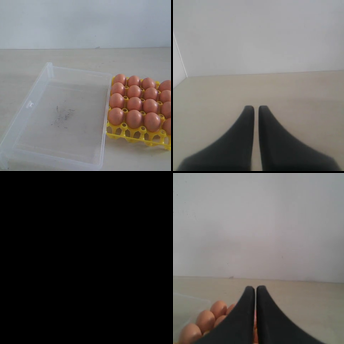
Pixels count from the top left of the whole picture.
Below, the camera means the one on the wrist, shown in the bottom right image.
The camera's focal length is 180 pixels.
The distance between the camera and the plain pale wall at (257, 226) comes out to 66.8 centimetres.
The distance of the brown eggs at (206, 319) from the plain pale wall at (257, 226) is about 39.4 centimetres.
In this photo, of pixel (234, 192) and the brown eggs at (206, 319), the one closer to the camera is the brown eggs at (206, 319).
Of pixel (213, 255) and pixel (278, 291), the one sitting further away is pixel (213, 255).
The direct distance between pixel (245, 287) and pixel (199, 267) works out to 24.1 centimetres.
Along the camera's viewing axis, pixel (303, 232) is 64.9 centimetres out.
